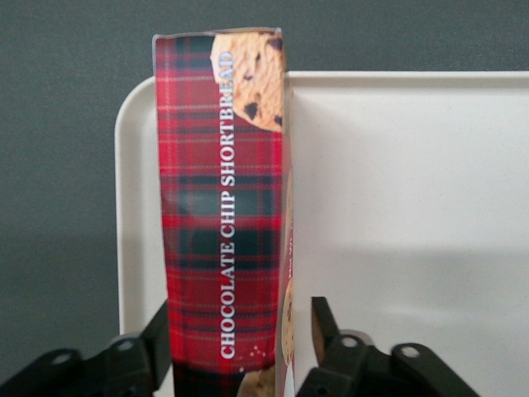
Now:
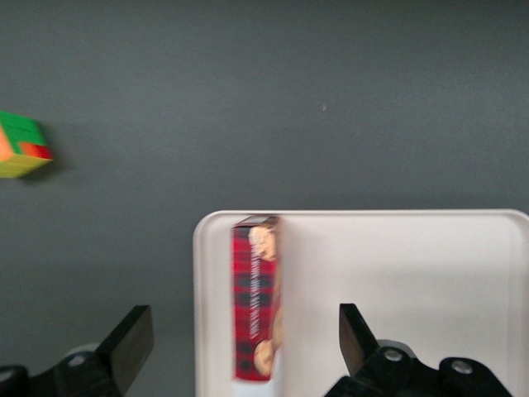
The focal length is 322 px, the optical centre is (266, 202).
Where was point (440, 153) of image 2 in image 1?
out of view
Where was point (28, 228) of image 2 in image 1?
out of view
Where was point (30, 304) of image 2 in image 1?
out of view
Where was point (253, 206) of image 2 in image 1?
hidden
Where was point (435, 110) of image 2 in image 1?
out of view
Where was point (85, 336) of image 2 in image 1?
out of view
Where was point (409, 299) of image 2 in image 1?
out of view
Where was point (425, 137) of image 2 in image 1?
out of view
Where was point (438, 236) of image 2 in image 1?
out of view
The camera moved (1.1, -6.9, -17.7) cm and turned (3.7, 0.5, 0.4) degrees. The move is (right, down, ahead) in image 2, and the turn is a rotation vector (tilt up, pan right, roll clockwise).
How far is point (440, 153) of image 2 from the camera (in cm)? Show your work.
In image 1: out of view, so can't triangulate
Estimated depth ~ 34.9 cm
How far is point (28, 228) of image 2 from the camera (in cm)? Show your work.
In image 1: out of view, so can't triangulate
Estimated depth ~ 37.9 cm
